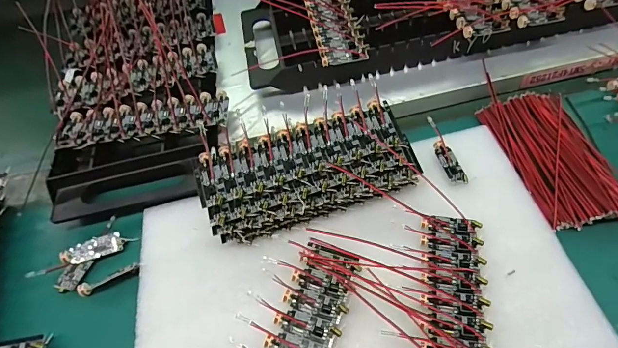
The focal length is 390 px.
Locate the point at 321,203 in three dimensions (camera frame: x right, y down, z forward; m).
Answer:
(0.011, 0.023, 0.300)

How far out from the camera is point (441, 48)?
382 mm

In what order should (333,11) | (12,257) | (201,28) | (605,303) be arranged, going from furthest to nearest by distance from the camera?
(201,28) > (333,11) > (12,257) > (605,303)

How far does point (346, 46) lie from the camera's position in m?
0.373

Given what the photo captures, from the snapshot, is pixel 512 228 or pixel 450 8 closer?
pixel 512 228

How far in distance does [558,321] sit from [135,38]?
0.500 meters

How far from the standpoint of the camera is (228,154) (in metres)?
0.315

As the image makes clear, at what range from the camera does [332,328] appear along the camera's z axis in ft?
0.863

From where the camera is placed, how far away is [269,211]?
0.297 m

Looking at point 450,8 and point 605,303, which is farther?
point 450,8

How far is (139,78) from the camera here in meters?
0.423

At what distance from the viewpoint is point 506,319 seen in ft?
0.817

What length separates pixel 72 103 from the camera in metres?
0.410

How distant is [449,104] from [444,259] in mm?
174

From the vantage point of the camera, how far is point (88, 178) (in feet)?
1.208

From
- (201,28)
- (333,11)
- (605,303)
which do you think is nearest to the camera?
(605,303)

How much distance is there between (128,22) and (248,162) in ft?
0.971

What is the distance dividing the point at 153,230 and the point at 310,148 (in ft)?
0.490

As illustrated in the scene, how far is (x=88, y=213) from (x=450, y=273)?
1.010ft

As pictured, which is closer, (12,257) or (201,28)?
(12,257)

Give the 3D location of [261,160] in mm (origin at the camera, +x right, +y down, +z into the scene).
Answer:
(-36, -10, 311)

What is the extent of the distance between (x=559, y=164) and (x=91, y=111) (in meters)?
0.436

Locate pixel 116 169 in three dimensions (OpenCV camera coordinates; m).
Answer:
(-0.172, -0.004, 0.371)
